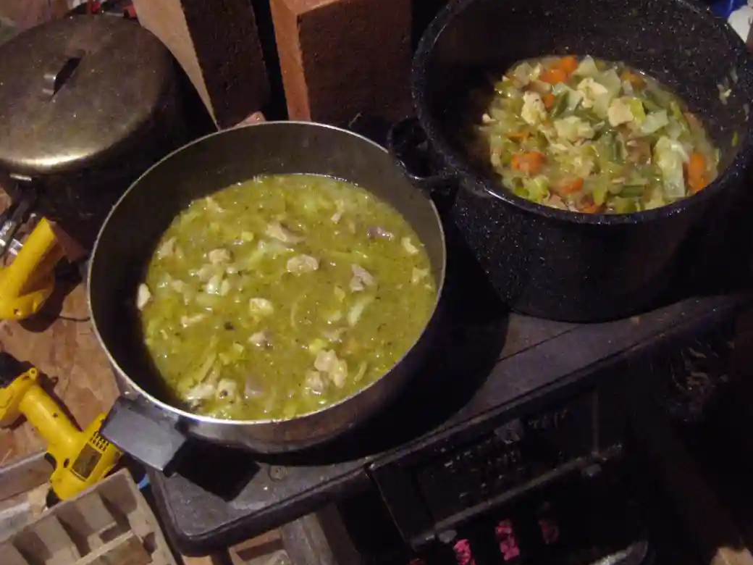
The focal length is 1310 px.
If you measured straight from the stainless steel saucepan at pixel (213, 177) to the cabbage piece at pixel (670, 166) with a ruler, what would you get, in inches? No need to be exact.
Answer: 15 inches or so.
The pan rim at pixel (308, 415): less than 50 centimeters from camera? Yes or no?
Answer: no
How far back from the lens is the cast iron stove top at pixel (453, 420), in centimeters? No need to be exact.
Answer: Around 107 centimeters.
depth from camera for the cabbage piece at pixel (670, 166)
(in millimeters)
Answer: The camera is 1064 millimeters from the cabbage piece at pixel (670, 166).
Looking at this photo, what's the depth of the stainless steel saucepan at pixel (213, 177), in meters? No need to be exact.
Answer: Roughly 1.13 meters.
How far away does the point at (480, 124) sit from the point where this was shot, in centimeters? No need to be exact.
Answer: Somewhere near 111 centimeters.
